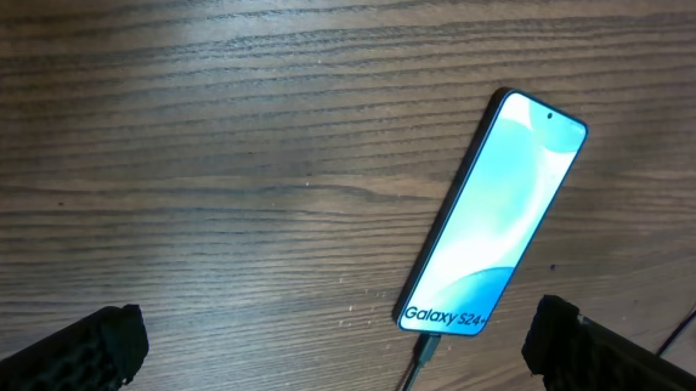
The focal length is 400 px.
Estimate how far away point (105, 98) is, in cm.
15.4
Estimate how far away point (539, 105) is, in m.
0.220
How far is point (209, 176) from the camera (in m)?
0.180
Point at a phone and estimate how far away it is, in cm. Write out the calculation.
Position in the image: (531, 137)
Endpoints: (432, 331), (546, 103)
Apparent span = √((546 − 432)² + (331 − 103)²) = 255 px
Physical span ≈ 15.6 cm
Depth = focal length × physical span ÷ apparent span = 400 × 15.6 ÷ 255 = 24.5 cm
